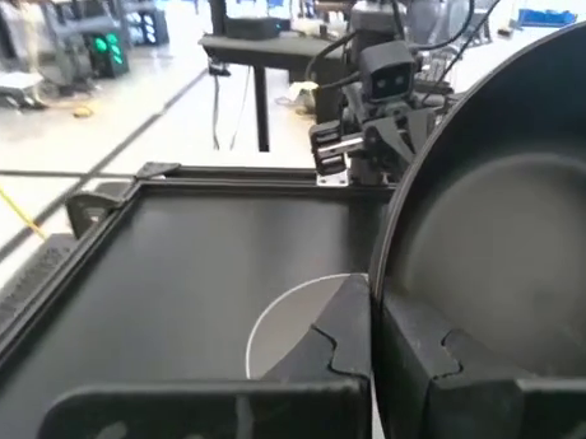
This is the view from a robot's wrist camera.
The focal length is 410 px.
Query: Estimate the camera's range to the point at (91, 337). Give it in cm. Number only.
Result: 42.8
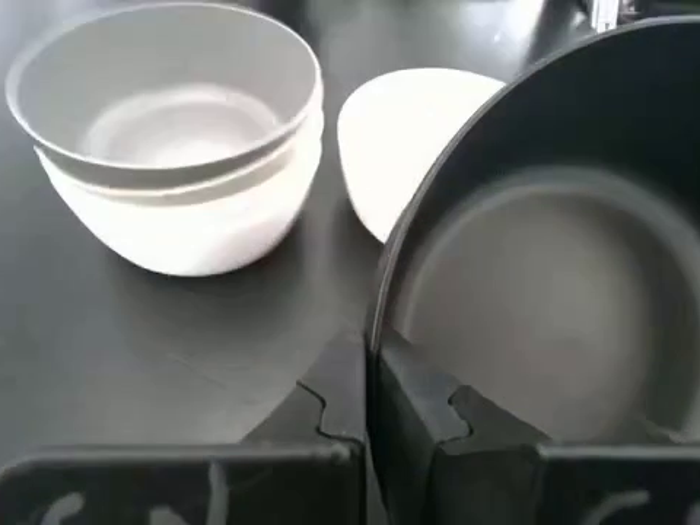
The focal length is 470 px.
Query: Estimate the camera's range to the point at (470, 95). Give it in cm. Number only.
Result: 35.3
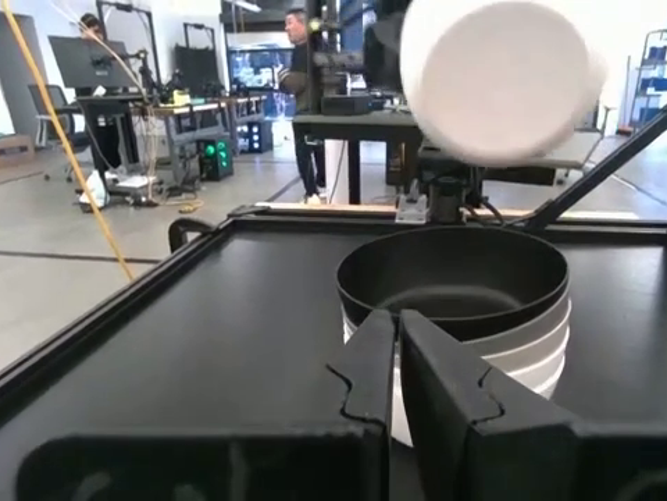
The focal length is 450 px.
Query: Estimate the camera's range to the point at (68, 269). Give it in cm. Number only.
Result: 301.6
